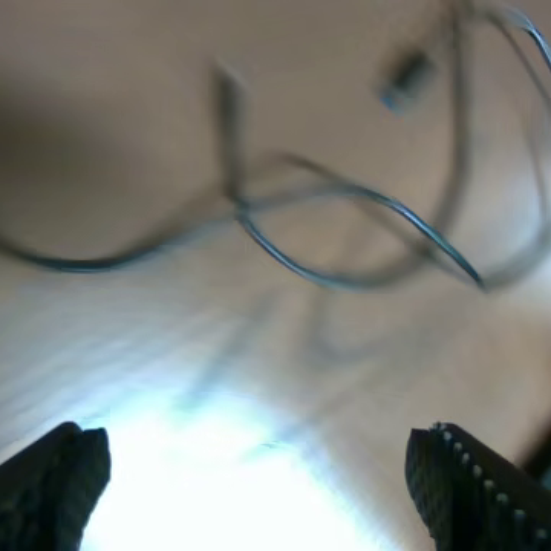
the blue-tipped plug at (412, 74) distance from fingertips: 0.289 meters
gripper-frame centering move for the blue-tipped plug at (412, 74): right 0.096 meters / up 0.049 meters
